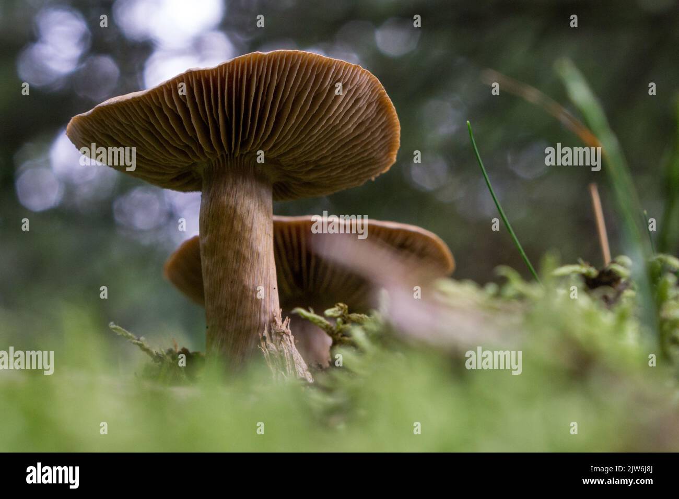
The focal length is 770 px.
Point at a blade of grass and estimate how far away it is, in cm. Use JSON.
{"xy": [617, 183], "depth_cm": 16.3}
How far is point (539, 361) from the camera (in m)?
0.16
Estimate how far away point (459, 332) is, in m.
0.17
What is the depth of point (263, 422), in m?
0.15
